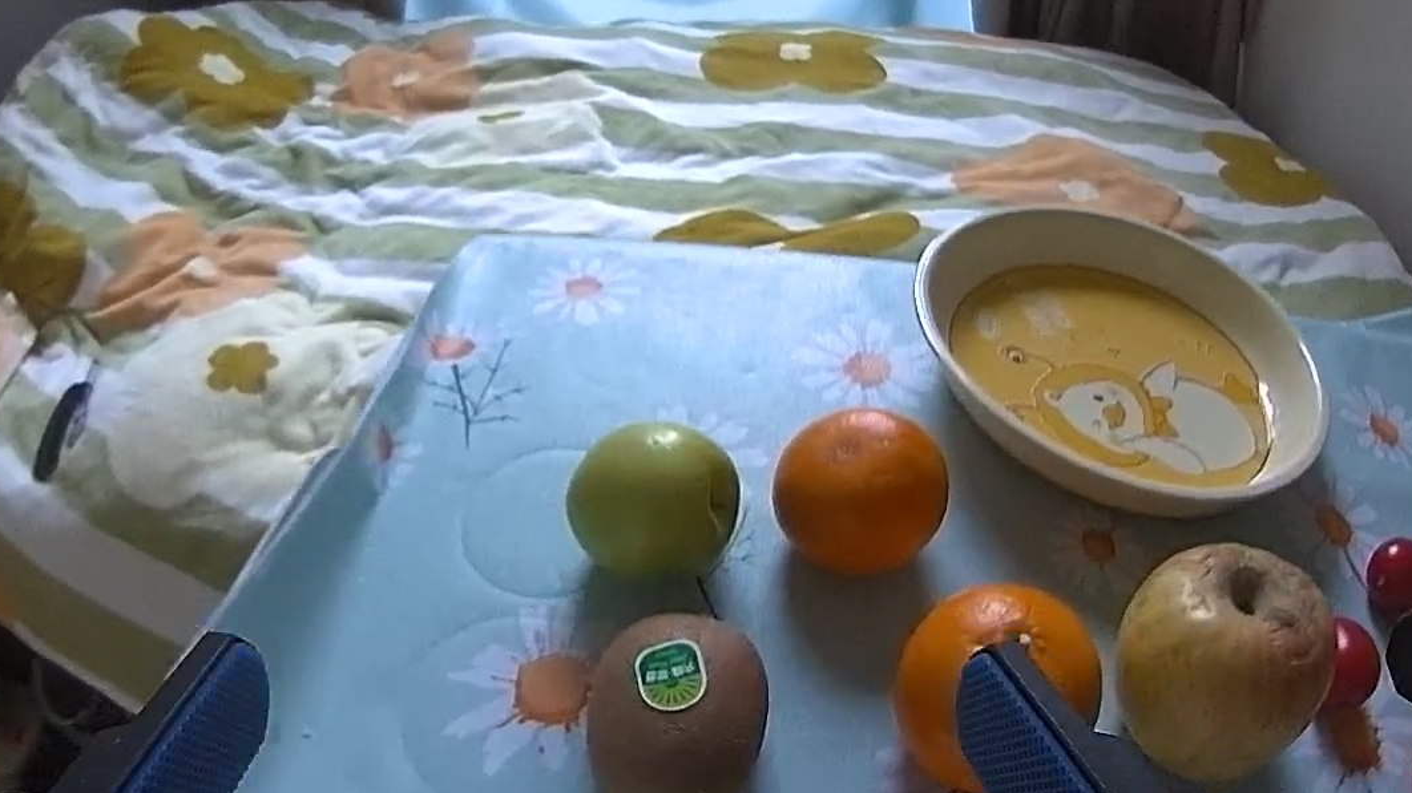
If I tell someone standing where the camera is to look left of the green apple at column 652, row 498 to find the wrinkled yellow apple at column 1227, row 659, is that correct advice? no
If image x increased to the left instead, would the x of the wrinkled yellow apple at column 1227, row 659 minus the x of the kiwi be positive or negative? negative
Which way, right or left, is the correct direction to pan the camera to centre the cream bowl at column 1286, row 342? right
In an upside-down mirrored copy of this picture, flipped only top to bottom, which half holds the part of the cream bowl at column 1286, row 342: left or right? right
